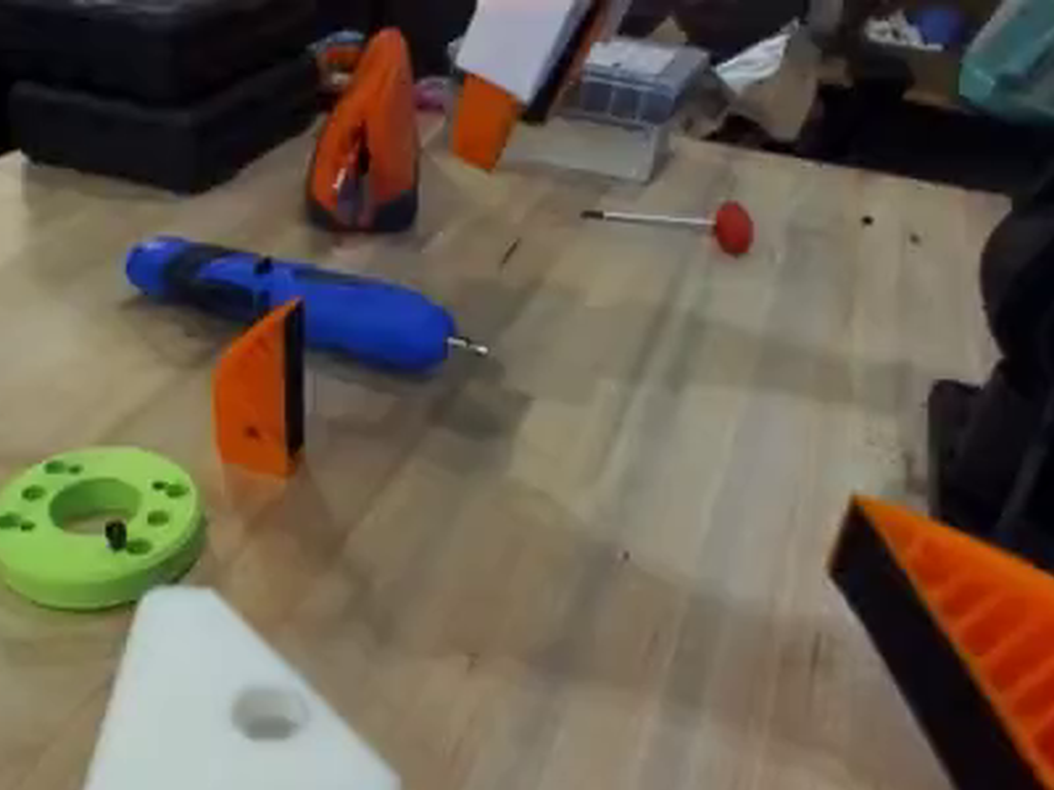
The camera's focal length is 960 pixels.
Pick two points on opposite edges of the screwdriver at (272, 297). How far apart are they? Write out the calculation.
Real size ≈ 22.2 cm
Edge pixels: (128, 261), (489, 351)
Size in the image = √((489 - 128)² + (351 - 261)²) = 372 px
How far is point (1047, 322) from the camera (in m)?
0.372
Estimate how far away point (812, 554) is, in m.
0.439
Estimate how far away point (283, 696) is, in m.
0.136
